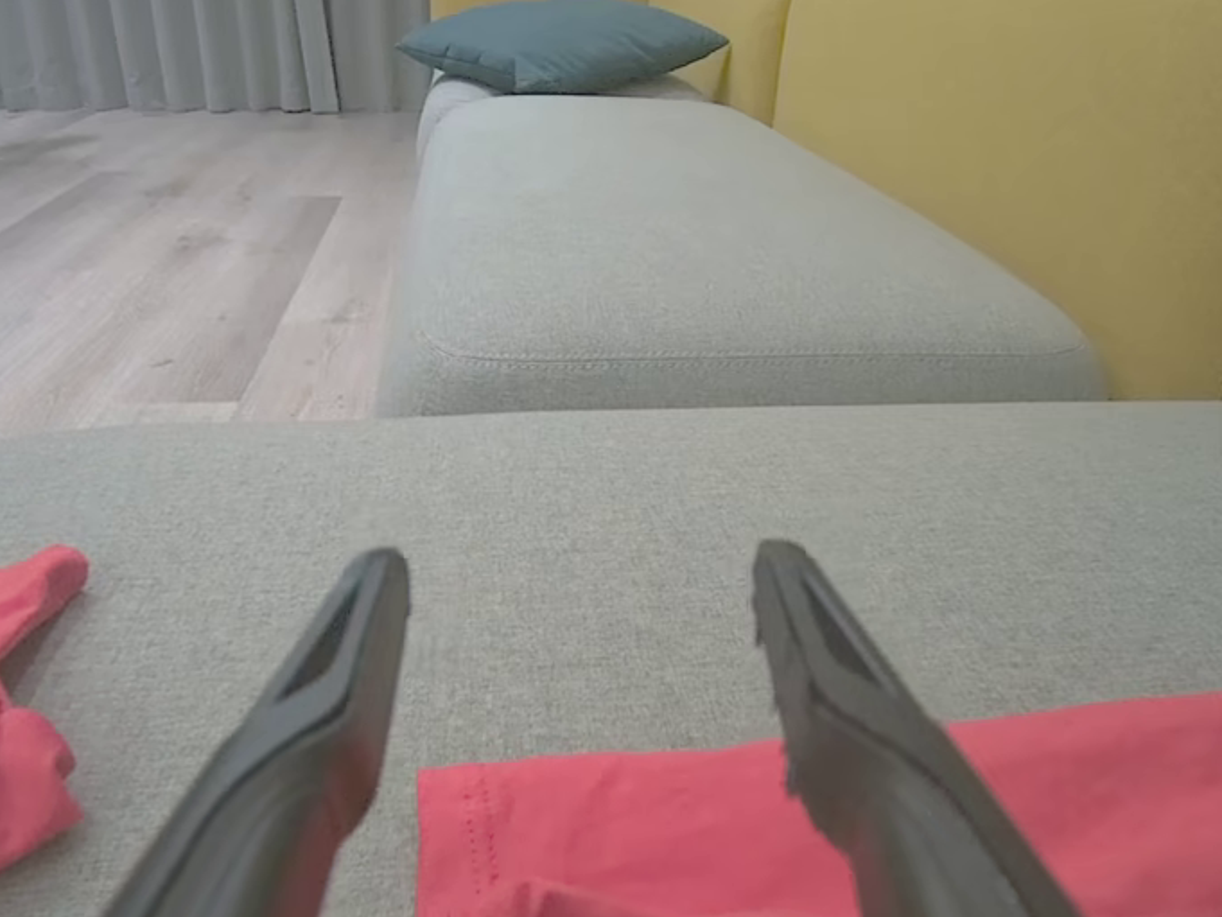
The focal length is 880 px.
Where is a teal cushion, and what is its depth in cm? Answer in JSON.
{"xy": [571, 42], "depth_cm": 157.4}
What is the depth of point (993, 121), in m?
0.889
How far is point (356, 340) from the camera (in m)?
1.499
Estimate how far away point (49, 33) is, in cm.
323.4
